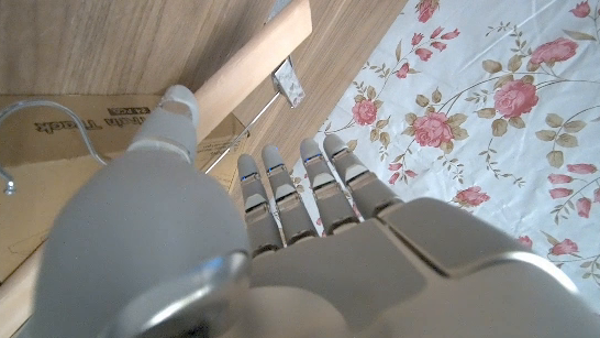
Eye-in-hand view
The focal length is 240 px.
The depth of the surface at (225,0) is 8.7 in.
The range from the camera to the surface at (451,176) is 16.9 in.
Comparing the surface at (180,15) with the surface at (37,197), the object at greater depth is the surface at (180,15).
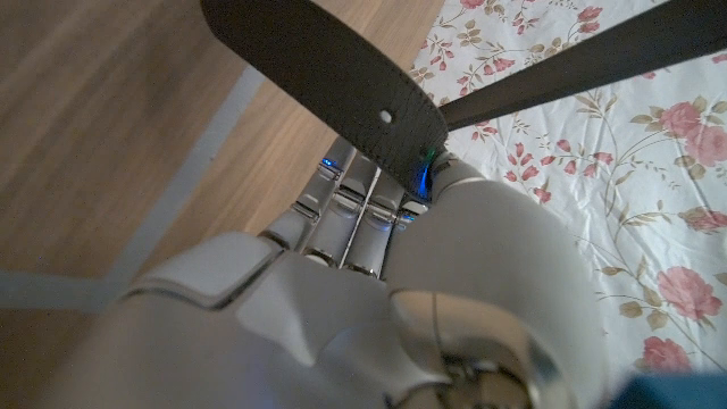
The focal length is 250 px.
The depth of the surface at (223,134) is 8.4 in.
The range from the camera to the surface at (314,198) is 4.3 in.
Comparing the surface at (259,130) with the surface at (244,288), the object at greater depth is the surface at (259,130).
